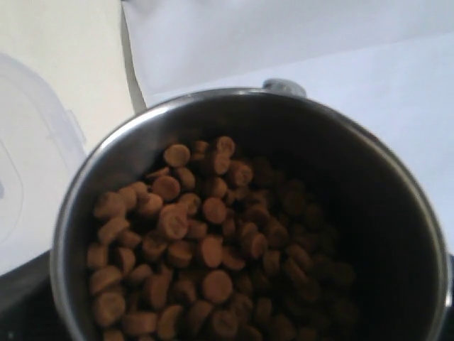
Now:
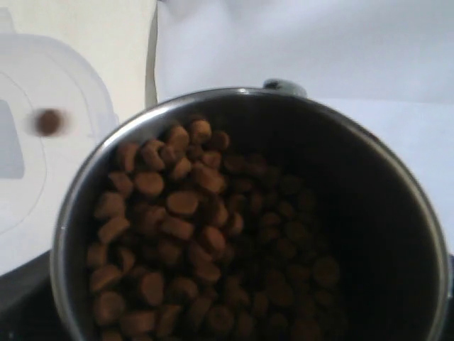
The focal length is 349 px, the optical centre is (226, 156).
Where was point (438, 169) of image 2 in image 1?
[433, 106]
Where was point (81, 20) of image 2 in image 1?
[47, 39]
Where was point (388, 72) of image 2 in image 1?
[363, 18]
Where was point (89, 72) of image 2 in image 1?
[67, 88]
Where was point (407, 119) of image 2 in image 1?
[392, 63]
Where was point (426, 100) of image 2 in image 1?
[408, 38]
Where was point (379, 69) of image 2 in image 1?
[354, 18]
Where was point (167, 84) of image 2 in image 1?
[150, 84]
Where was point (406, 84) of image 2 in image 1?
[384, 26]
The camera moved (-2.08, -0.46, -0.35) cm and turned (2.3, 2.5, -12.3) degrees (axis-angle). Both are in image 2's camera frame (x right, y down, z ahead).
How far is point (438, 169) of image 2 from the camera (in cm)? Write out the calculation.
Same point in image 1: (433, 106)
Lens distortion: small
Without the rotation = (433, 106) rotated by (-2.3, -2.5, 12.3) degrees = (417, 163)
Shift in x = 417 - 438 = -21 px
Pixels from centre = 417 - 226 = 191 px
Depth = (focal length * move right - pixels from centre * move ahead) / shift = (349 * (-2.08) - 191 * (-0.35)) / (-21) = (-725.92 - (-66.85)) / (-21) = -659.07 / (-21) = 31.4 cm
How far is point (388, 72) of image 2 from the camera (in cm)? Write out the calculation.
Same point in image 1: (363, 18)
Lens distortion: small
Without the rotation = (363, 18) rotated by (-2.3, -2.5, 12.3) degrees = (368, 66)
Shift in x = 368 - 388 = -20 px
Pixels from centre = 368 - 226 = 142 px
Depth = (focal length * move right - pixels from centre * move ahead) / shift = (349 * (-2.08) - 142 * (-0.35)) / (-20) = (-725.92 - (-49.7)) / (-20) = -676.22 / (-20) = 33.8 cm
